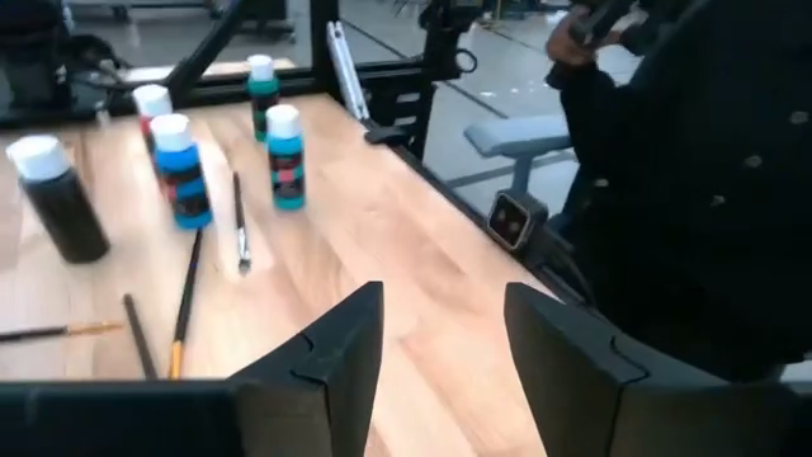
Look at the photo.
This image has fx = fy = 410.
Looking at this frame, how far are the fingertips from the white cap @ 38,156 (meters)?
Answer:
The gap is 0.323 m.
